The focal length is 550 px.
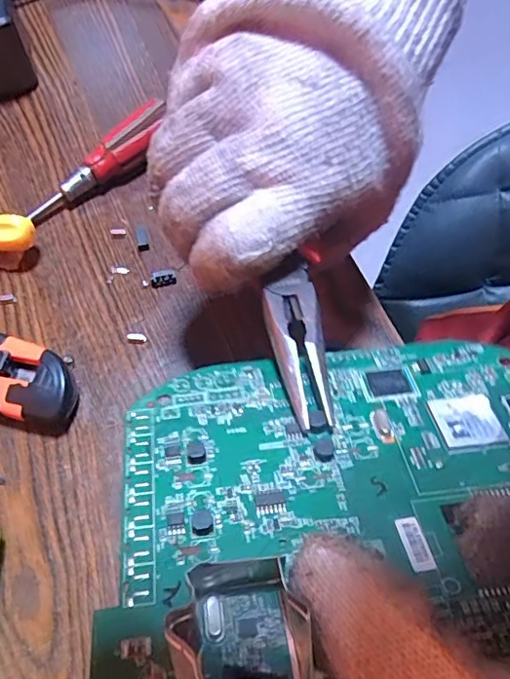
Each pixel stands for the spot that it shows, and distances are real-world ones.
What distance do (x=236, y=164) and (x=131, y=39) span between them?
0.960 feet

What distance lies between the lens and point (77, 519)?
0.810ft

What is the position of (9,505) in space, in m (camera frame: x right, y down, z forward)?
(-0.119, 0.080, 0.250)

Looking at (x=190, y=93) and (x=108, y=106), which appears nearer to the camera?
(x=190, y=93)

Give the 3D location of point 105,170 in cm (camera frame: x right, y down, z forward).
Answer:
(-9.2, -10.1, 33.7)

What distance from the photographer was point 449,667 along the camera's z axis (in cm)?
10.1

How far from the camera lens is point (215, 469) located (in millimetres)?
163

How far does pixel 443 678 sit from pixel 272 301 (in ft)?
0.42

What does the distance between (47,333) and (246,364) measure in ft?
0.50

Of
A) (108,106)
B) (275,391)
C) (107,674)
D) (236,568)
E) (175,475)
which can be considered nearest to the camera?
(107,674)

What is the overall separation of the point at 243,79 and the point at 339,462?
0.13 meters

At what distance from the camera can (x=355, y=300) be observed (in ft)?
0.97

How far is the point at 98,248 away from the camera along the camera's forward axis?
0.33m

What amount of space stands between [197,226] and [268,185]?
2.9 centimetres

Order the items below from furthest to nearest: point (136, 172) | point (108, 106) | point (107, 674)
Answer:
point (108, 106)
point (136, 172)
point (107, 674)

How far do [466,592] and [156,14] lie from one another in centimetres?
44.7

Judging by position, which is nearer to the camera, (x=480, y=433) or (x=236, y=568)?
(x=236, y=568)

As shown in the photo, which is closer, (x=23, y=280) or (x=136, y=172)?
(x=23, y=280)

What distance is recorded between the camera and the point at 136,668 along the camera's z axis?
121 mm

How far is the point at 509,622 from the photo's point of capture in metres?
0.13

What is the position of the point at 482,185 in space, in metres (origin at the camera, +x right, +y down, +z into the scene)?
(0.233, -0.156, 0.597)

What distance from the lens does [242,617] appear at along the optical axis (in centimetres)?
13.1

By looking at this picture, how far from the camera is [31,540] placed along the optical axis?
24.2 centimetres
